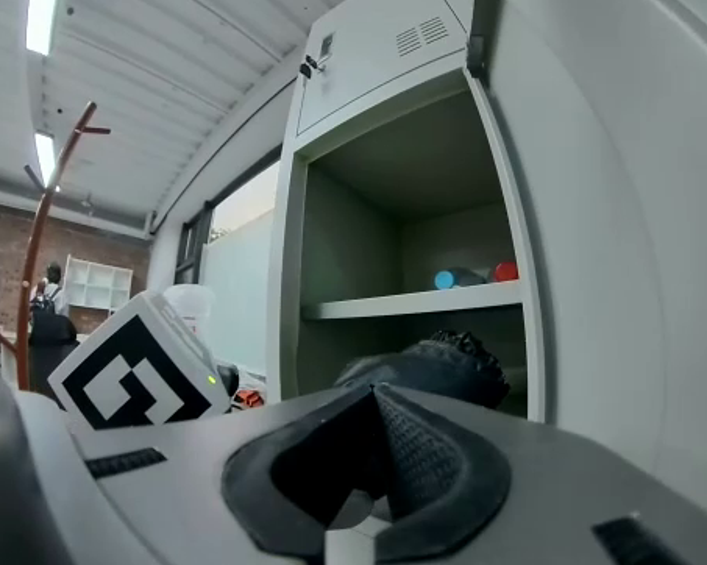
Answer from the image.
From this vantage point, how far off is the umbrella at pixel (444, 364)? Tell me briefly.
That's 0.170 meters.
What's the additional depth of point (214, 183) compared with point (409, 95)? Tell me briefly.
It's 2.078 meters deeper.
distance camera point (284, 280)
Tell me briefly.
About 0.279 meters from the camera.
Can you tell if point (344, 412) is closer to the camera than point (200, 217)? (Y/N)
Y
